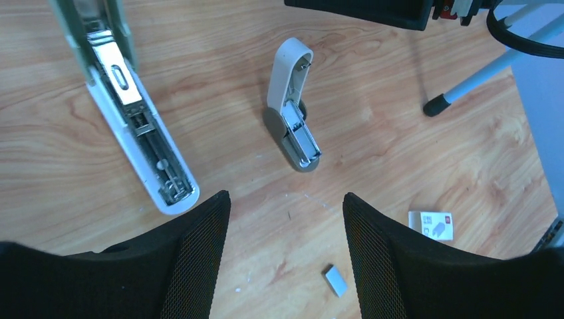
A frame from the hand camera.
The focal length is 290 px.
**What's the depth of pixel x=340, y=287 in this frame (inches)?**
10.0 in.

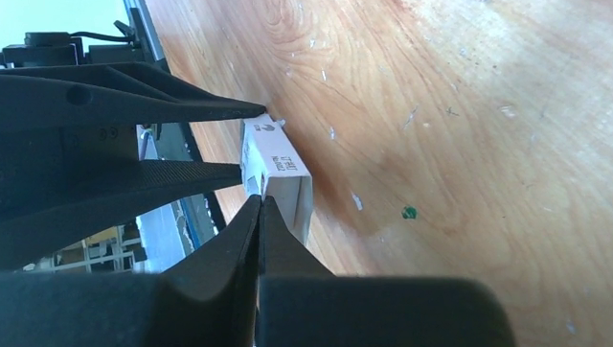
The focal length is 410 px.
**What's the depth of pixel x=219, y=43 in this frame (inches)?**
9.8 in.

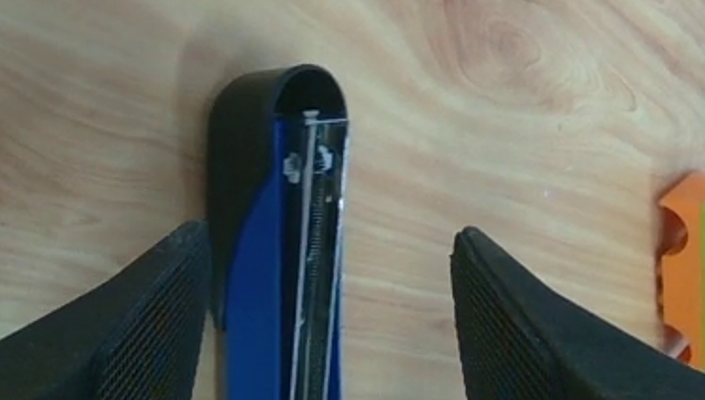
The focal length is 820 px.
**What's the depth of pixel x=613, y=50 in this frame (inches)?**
13.8 in.

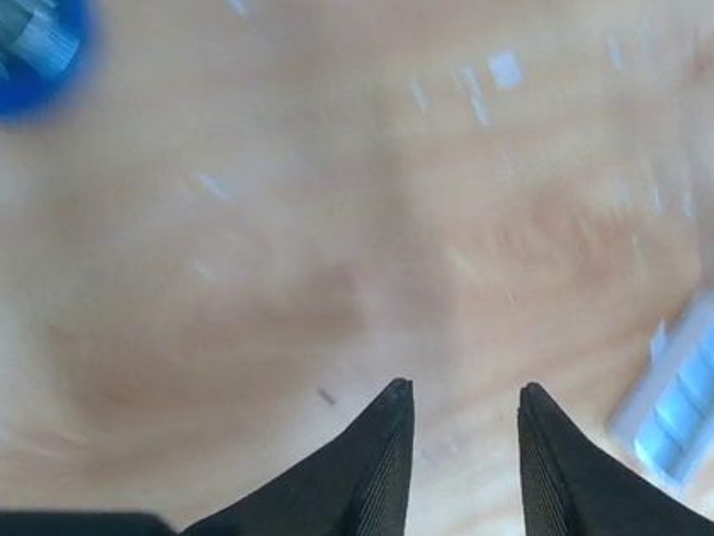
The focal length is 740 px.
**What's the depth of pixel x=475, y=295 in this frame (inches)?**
7.6 in.

